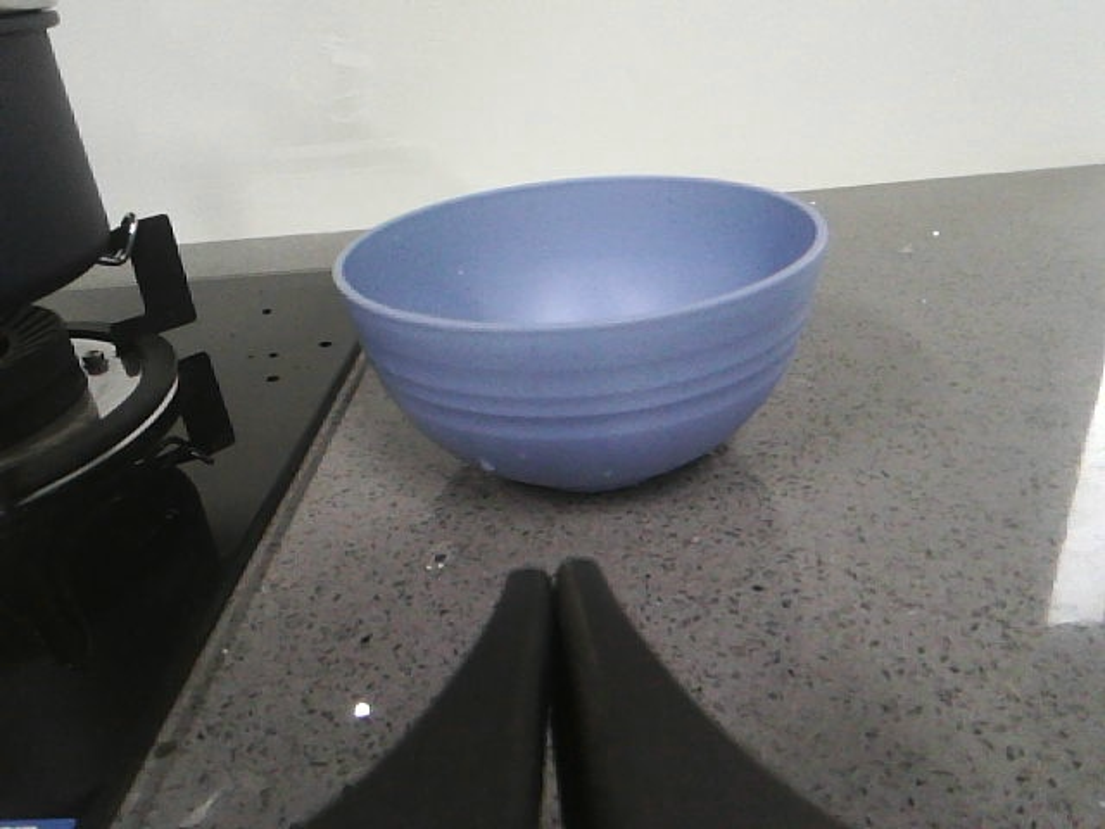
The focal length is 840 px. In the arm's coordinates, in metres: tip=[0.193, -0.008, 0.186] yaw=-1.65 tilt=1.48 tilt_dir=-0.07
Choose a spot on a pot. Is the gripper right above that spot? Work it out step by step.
Pot: at (35, 156)
Going straight down, the gripper lands: below the picture
Offset right in the picture ≈ -0.160 m
Offset up in the picture ≈ 0.189 m
Picture right, in the arm's axes = (cos(yaw), sin(yaw)) = (cos(-1.65), sin(-1.65)) = (-0.079, -0.997)
Picture up, in the arm's axes = (-sin(yaw), cos(yaw)) = (0.997, -0.079)
Move = offset right * picture right + offset up * picture up = -0.160 * (-0.079, -0.997) + 0.189 * (0.997, -0.079) = (0.201, 0.145) m
Goal = tip + move = (0.193, -0.008) + (0.201, 0.145) = (0.394, 0.137) m
Distance to move = sqrt(0.201^2 + 0.145^2) = 0.248 m
Lined up (within 0.02 m)? 0.248 >= 0.02, so no
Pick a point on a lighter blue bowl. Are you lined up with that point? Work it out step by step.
Lighter blue bowl: at (577, 329)
Going straight down, the gripper lands: below the picture
Offset right in the picture ≈ 0.006 m
Offset up in the picture ≈ 0.091 m
Picture right, in the arm's axes = (cos(yaw), sin(yaw)) = (cos(-1.65), sin(-1.65)) = (-0.079, -0.997)
Picture up, in the arm's axes = (-sin(yaw), cos(yaw)) = (0.997, -0.079)
Move = offset right * picture right + offset up * picture up = 0.006 * (-0.079, -0.997) + 0.091 * (0.997, -0.079) = (0.090, -0.013) m
Goal = tip + move = (0.193, -0.008) + (0.090, -0.013) = (0.283, -0.021) m
Distance to move = sqrt(0.090^2 + (-0.013)^2) = 0.091 m
Lined up (within 0.02 m)? 0.091 >= 0.02, so no
